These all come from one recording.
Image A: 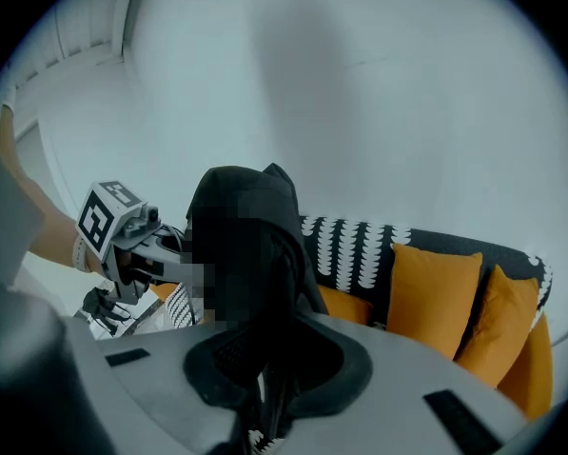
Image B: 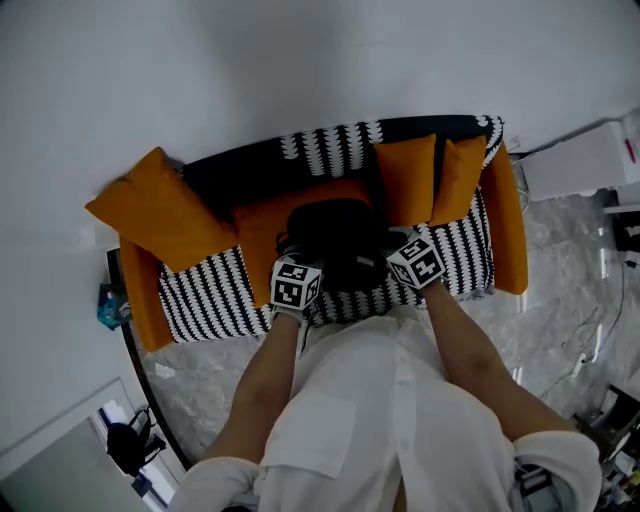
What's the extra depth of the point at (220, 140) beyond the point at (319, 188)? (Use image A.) Approximately 124 millimetres.
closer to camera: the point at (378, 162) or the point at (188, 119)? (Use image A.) The point at (378, 162).
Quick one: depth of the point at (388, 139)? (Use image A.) Approximately 229 millimetres.
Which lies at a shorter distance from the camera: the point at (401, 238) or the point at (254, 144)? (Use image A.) The point at (401, 238).
